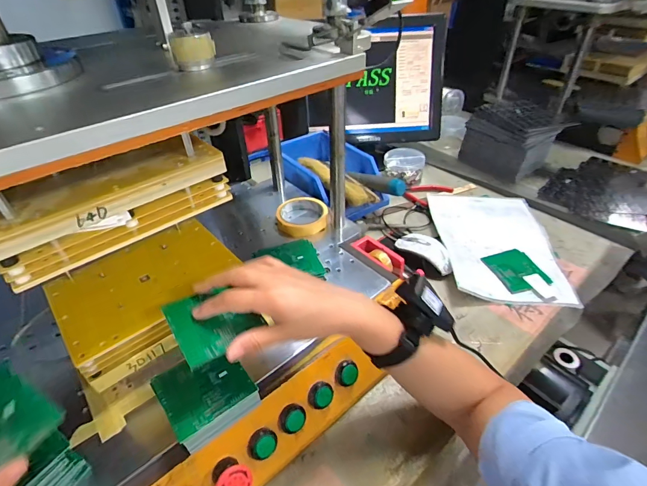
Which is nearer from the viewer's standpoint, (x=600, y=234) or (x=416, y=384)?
(x=416, y=384)

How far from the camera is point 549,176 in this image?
2.964 feet

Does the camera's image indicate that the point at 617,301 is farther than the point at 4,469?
Yes

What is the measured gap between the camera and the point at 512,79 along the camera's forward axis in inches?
50.37

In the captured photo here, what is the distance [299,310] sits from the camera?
0.34 m

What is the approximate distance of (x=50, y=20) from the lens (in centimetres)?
147.8

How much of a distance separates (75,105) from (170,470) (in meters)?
0.37

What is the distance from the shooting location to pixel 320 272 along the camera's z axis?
54.7cm

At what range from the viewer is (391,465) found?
0.43 m

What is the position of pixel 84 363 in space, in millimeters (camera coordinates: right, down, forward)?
(-234, 118, 363)

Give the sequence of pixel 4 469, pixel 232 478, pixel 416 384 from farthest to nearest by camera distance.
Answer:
pixel 416 384 → pixel 232 478 → pixel 4 469

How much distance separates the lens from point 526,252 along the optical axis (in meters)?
0.70

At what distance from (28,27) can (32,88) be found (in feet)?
5.21

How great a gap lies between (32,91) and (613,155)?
3.907 ft

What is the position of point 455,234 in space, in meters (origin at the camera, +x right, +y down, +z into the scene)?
(0.258, -0.016, 0.723)

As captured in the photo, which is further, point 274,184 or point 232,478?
point 274,184

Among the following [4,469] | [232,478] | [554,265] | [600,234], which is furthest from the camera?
[600,234]

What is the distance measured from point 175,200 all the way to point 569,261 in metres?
0.70

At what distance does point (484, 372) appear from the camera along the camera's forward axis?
414mm

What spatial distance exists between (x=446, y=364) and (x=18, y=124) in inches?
18.73

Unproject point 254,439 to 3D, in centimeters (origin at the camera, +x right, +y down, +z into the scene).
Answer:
(-7.5, 21.3, 40.2)

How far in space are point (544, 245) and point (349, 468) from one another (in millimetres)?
544

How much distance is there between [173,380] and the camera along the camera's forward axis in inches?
15.20
